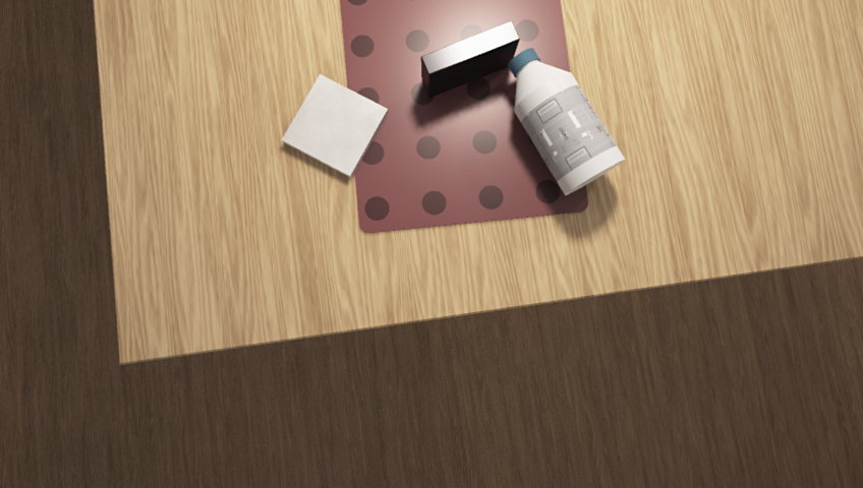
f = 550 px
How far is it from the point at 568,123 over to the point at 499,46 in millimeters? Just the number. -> 101
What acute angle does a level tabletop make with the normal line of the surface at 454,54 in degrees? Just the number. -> 90
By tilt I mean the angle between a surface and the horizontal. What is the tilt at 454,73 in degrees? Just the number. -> 90
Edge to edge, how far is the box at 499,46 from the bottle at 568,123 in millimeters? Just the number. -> 8
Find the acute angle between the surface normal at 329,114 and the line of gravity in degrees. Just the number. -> 0
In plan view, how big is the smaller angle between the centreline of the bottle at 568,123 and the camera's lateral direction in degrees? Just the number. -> 60
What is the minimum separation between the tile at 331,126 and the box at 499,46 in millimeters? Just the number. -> 46
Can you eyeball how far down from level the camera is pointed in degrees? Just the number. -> 83
